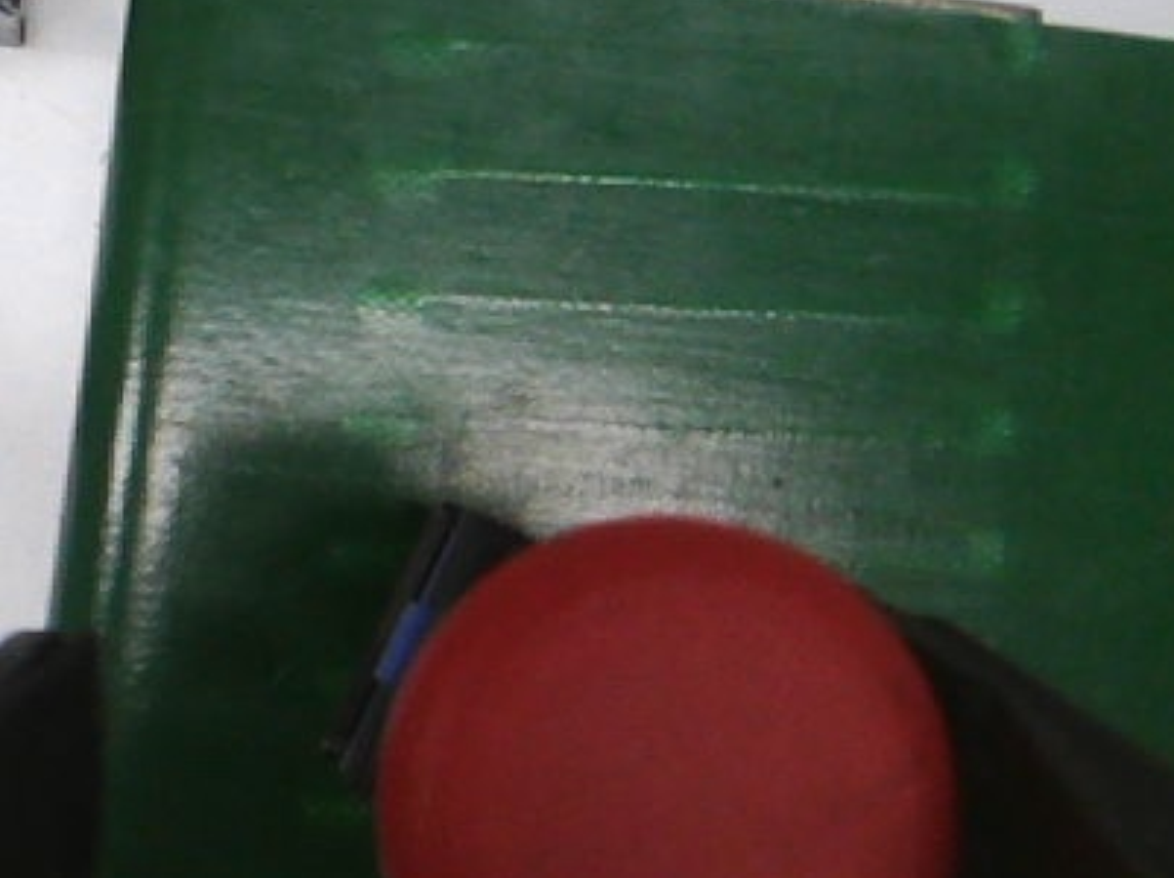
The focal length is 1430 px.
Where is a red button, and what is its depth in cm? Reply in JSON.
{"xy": [671, 829], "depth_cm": 9.6}
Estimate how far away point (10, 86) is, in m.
0.236
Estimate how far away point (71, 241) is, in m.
0.235
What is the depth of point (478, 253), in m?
0.171
